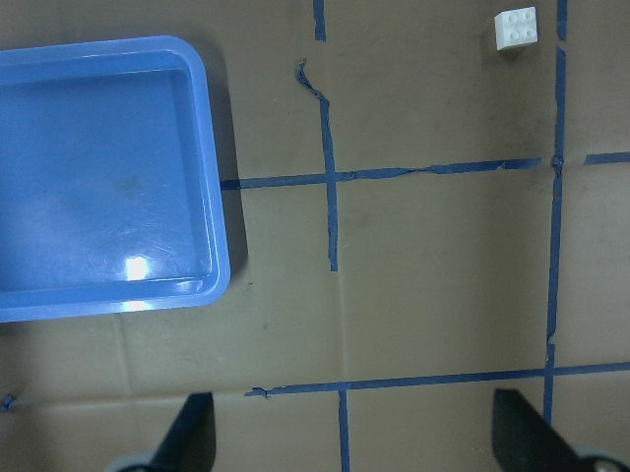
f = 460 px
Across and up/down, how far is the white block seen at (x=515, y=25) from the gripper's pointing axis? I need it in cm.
right 17 cm and up 22 cm
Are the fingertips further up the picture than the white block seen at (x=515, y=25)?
no
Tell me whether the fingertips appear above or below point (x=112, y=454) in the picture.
above
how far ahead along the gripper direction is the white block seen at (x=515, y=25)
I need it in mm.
about 291 mm
